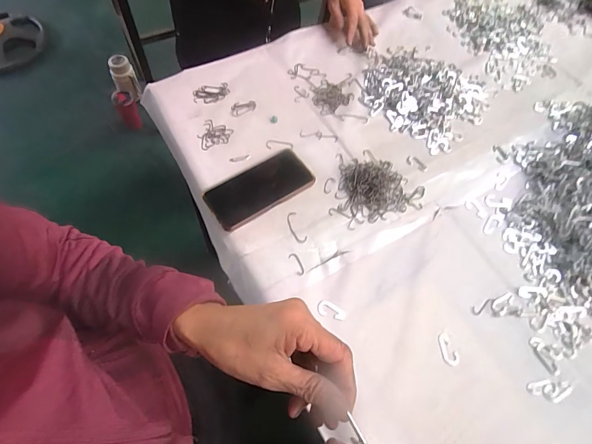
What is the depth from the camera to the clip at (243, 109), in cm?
63.2
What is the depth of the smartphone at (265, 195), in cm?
54.8
